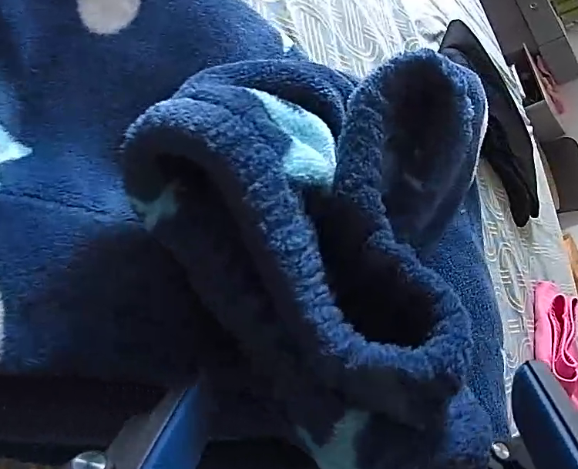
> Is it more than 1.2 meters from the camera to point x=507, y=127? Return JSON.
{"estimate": false}
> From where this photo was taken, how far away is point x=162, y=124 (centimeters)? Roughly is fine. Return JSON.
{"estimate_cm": 9}
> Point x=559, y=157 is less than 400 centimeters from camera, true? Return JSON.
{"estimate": true}
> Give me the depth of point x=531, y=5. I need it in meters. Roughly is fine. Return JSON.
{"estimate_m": 2.02}
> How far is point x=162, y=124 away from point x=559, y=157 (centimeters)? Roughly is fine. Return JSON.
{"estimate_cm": 237}
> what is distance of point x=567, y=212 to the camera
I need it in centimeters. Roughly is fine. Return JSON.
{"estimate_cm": 199}
